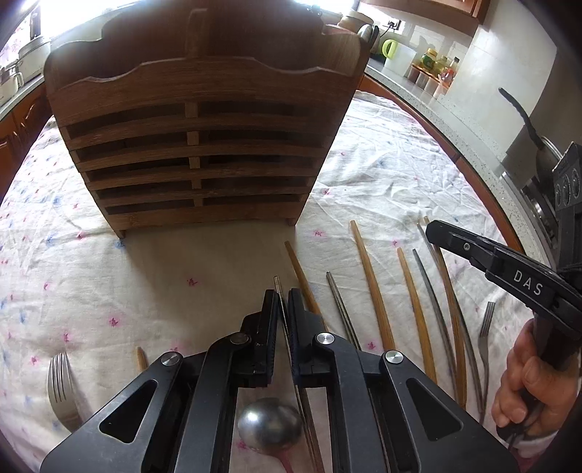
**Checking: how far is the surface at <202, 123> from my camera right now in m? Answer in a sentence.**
The surface at <202, 123> is at a depth of 0.087 m.

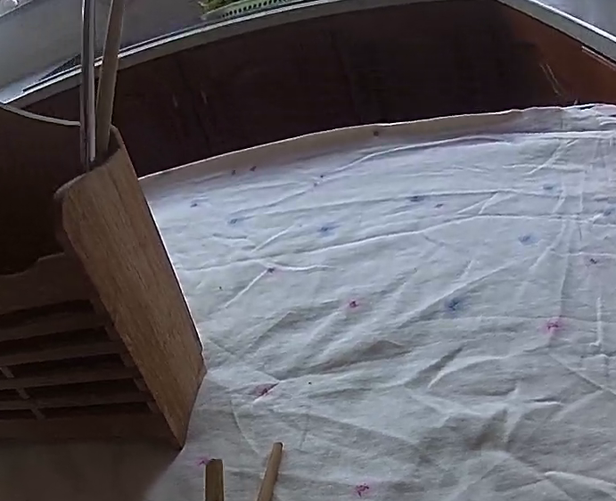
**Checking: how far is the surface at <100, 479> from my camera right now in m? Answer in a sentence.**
The surface at <100, 479> is at a depth of 0.240 m.

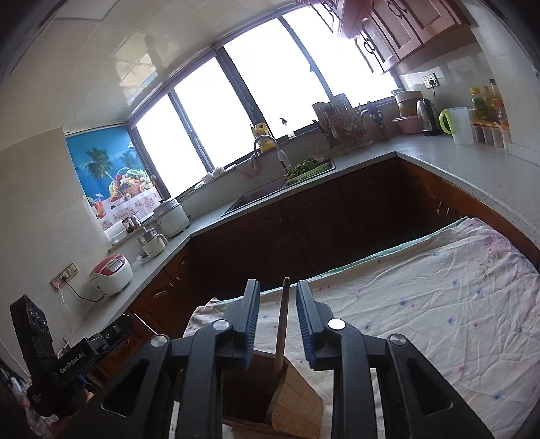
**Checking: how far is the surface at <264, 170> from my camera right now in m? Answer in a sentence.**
The surface at <264, 170> is at a depth of 1.634 m.

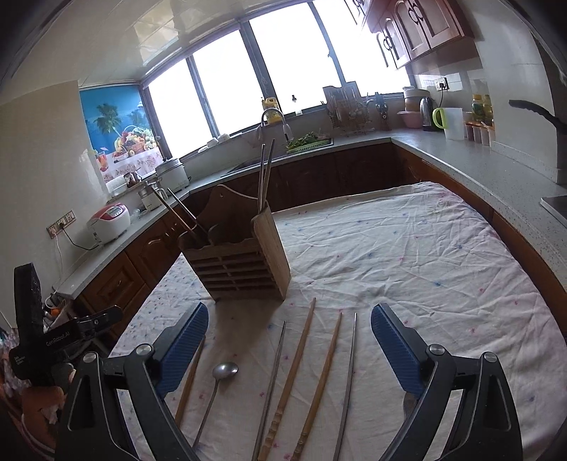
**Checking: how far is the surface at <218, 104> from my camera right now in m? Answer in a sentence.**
The surface at <218, 104> is at a depth of 1.780 m.

